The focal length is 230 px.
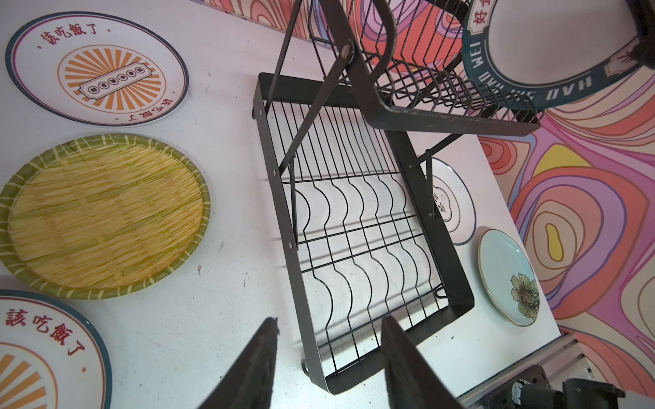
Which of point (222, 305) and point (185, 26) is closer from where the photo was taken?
point (222, 305)

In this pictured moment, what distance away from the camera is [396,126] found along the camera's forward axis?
16.2cm

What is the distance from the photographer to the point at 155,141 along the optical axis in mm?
293

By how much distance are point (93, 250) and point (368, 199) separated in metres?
0.375

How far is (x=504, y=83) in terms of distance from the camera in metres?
0.295

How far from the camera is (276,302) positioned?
12.13 inches

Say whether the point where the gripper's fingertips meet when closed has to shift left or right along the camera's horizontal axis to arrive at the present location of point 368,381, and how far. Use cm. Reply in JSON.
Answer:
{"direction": "right", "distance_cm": 5.6}

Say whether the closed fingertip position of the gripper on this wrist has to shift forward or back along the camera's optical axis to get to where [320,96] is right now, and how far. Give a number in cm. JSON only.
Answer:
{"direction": "forward", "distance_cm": 10.1}

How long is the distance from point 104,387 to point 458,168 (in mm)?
731

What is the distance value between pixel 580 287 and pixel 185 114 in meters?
0.937

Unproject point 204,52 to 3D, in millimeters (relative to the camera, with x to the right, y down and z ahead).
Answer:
(-219, -244, 401)

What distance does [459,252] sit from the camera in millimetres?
506

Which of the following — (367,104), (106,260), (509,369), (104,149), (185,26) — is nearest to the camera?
(367,104)

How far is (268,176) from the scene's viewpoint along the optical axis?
36.0 centimetres

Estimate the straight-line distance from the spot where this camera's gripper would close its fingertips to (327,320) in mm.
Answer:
256

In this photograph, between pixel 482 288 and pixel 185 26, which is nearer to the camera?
pixel 185 26

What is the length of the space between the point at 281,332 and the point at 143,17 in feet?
1.671

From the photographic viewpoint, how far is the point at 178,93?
342 mm

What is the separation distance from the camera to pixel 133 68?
332mm

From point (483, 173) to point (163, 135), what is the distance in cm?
77.0

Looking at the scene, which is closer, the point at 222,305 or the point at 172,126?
the point at 222,305

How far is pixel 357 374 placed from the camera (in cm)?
28.7

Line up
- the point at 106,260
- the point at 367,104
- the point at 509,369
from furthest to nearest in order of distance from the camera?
1. the point at 509,369
2. the point at 106,260
3. the point at 367,104

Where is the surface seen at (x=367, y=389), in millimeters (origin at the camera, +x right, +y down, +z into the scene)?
(52, 245, 318)

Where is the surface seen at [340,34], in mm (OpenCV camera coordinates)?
(8, -114, 168)

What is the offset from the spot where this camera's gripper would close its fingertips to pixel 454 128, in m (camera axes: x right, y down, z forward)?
(0.108, -0.109, 0.103)

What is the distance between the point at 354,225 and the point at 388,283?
10.6 centimetres
